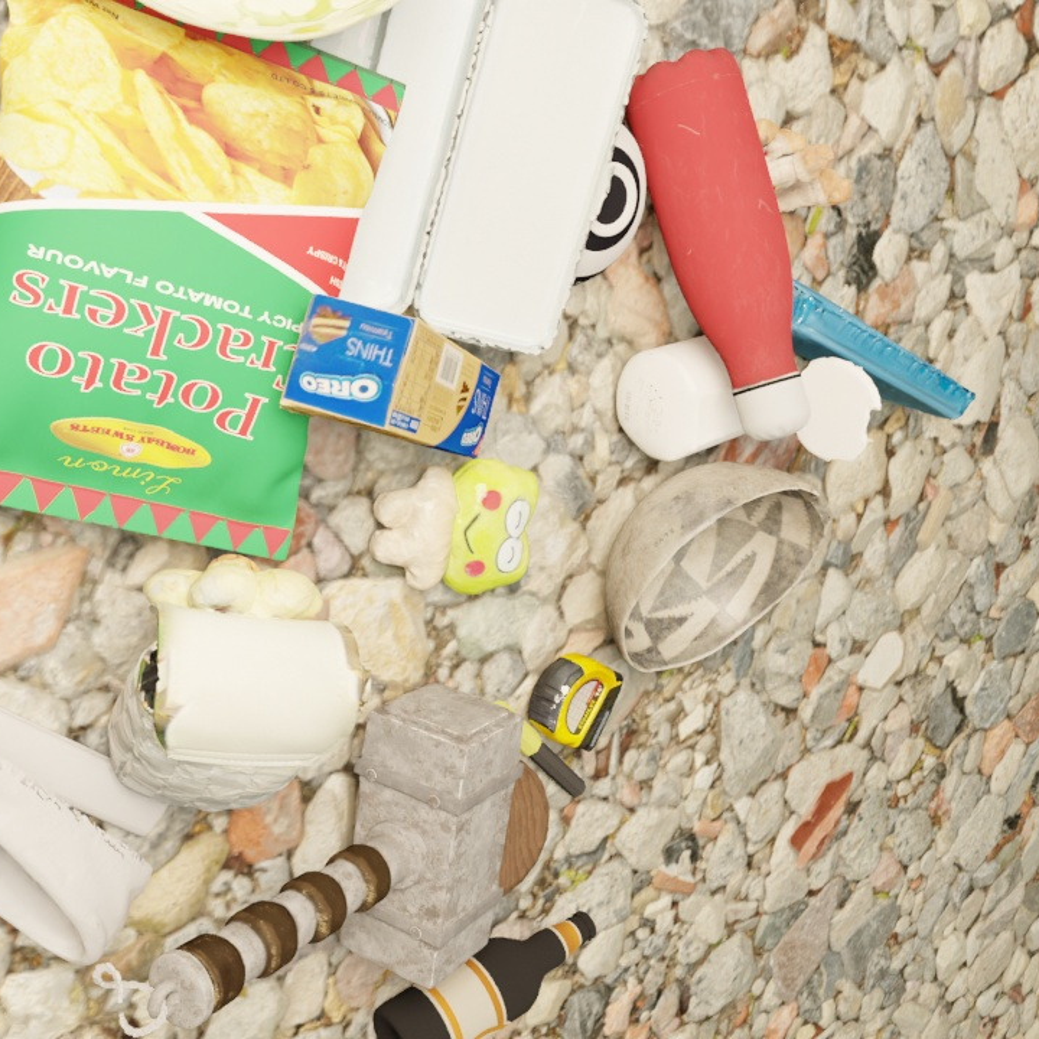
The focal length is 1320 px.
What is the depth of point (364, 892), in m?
0.72
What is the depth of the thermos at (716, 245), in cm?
82.3
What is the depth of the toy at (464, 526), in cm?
83.3
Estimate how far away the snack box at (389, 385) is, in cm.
70.2
